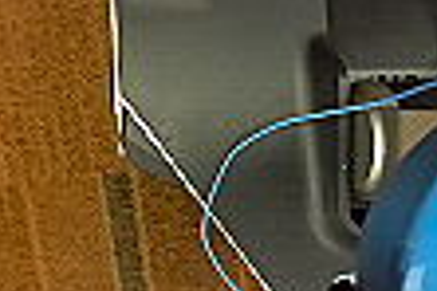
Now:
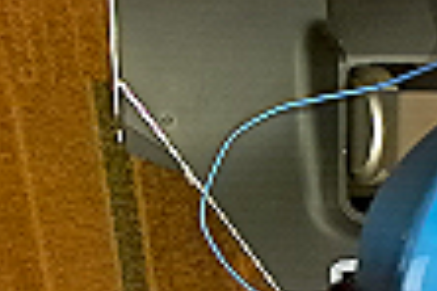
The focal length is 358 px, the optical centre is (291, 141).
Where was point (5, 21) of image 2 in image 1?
[20, 124]
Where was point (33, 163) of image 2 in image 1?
[46, 255]
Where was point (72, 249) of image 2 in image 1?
out of view
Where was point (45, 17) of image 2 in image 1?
[58, 118]
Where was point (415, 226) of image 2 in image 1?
on the gripper
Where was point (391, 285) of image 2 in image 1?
on the gripper
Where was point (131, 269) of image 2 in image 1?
out of view
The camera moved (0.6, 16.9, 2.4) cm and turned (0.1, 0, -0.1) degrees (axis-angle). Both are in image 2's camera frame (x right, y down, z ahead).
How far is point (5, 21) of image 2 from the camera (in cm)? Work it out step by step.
Same point in image 1: (20, 124)
Lens distortion: small
Without the rotation = (20, 124) rotated by (-0.1, 0, 0.1) degrees = (20, 124)
Parallax in y = 124 − 21 = 103 px
Pixels from centre = 124 − 141 = -17 px
Depth = (focal length × move down − pixels from centre × move ahead) ÷ parallax = (358 × 16.9 − (-17) × 2.4) ÷ 103 = (6050.2 − (-40.8)) ÷ 103 = 6091 ÷ 103 = 59.1 cm
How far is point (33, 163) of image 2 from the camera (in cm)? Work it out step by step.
Same point in image 1: (46, 255)
Lens distortion: small
Without the rotation = (46, 255) rotated by (-0.1, 0, 0.1) degrees = (46, 255)
Parallax in y = 255 − 163 = 92 px
Pixels from centre = 255 − 141 = 114 px
Depth = (focal length × move down − pixels from centre × move ahead) ÷ parallax = (358 × 16.9 − 114 × 2.4) ÷ 92 = (6050.2 − 273.6) ÷ 92 = 5776.6 ÷ 92 = 62.8 cm
